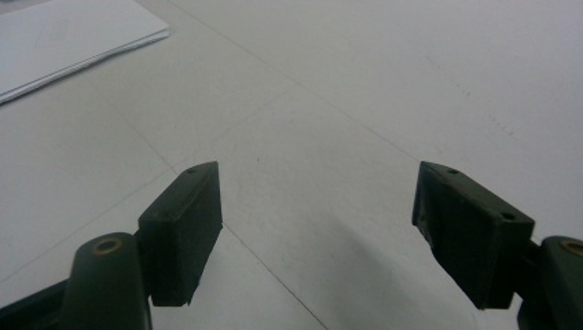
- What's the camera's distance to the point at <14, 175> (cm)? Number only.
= 14.3
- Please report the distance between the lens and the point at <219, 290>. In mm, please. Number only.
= 117
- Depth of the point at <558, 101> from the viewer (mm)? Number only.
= 188
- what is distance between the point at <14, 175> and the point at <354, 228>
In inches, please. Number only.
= 6.4
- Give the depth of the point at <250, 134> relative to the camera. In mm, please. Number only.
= 164
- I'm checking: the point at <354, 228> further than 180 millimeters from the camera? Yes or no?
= no
